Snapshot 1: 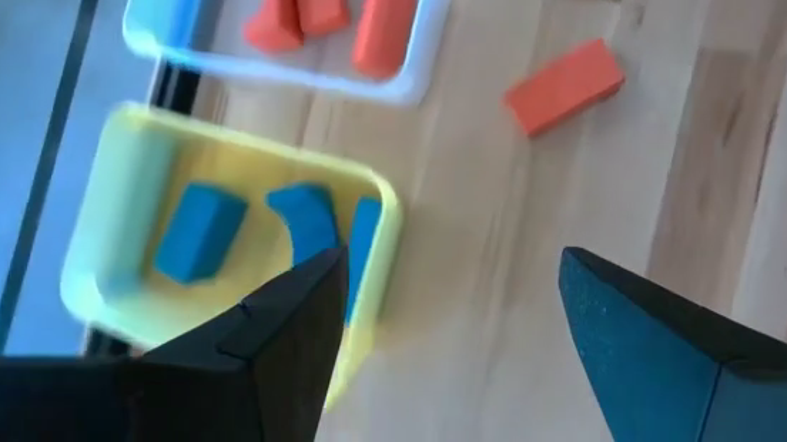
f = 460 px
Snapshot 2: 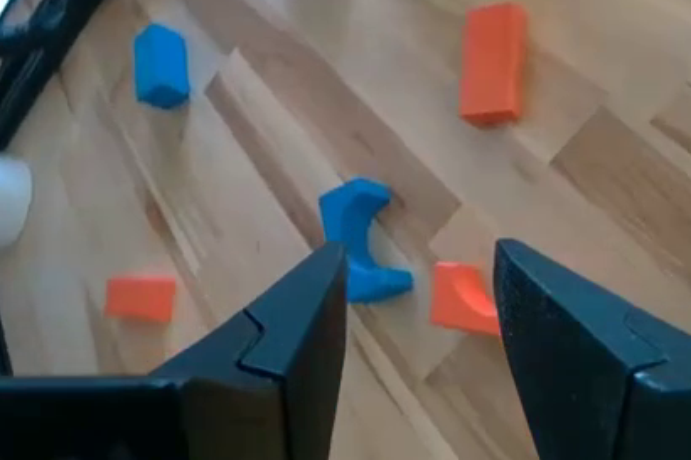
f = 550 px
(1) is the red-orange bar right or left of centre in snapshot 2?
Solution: right
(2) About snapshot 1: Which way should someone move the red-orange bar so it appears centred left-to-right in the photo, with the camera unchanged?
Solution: left
